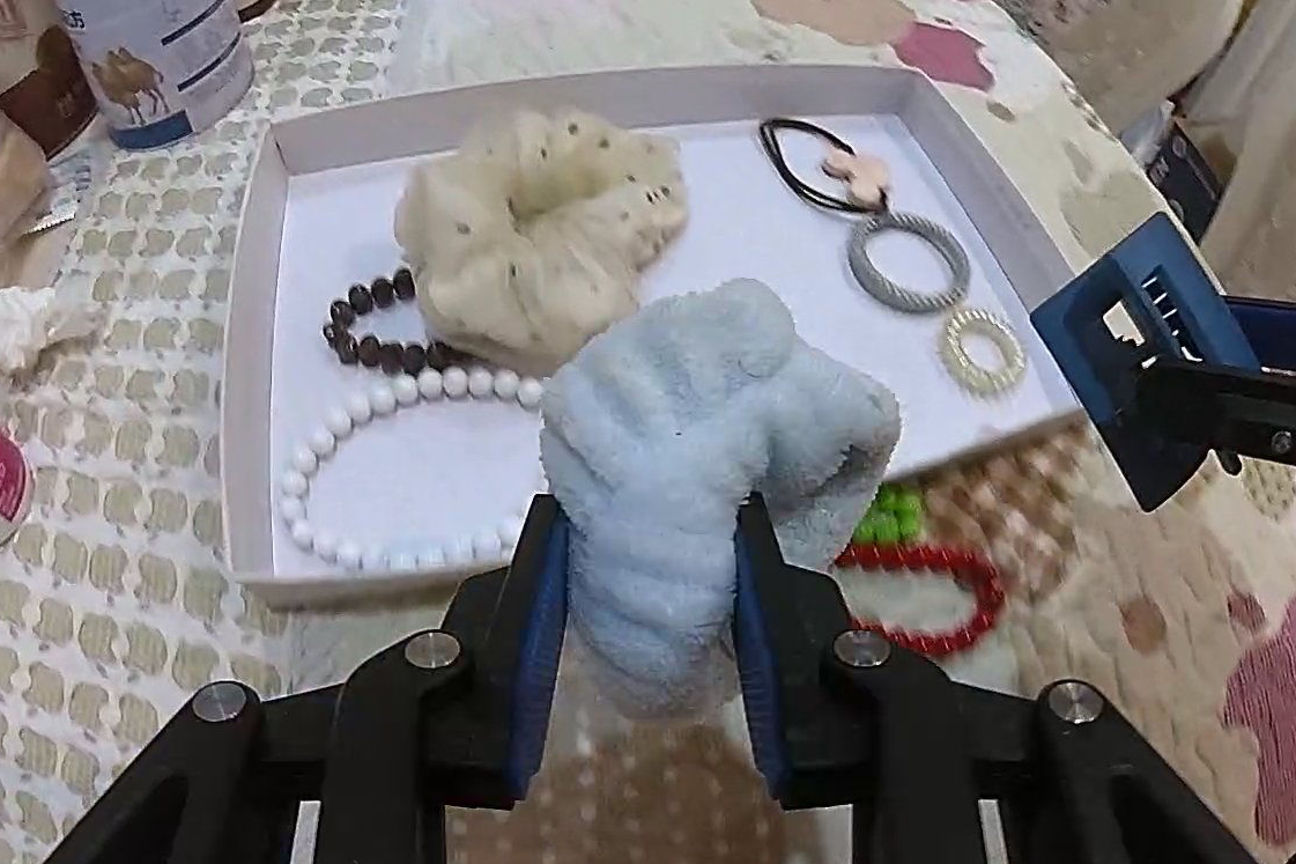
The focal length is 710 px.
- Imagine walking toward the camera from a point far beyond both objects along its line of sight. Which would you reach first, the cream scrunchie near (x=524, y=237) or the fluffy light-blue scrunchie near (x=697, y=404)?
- the cream scrunchie
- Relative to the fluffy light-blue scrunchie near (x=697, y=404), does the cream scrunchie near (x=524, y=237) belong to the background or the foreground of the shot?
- the background
